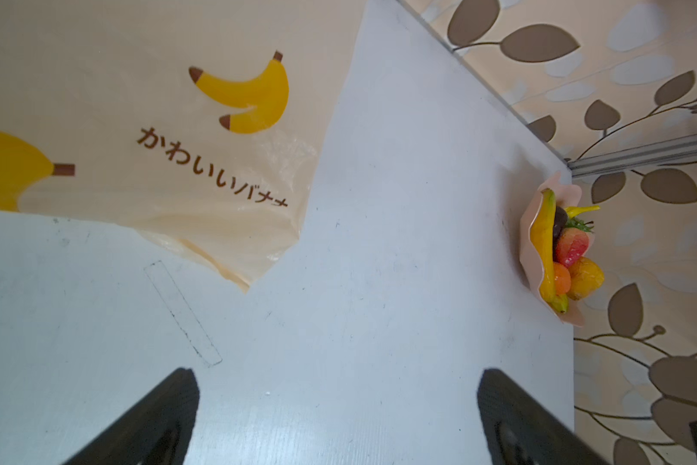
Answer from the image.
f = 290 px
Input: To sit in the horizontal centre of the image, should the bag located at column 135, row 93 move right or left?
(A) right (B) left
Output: (A)
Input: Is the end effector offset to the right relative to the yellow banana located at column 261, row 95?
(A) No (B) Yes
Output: (B)
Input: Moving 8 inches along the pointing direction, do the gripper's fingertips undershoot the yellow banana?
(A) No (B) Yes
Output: (A)
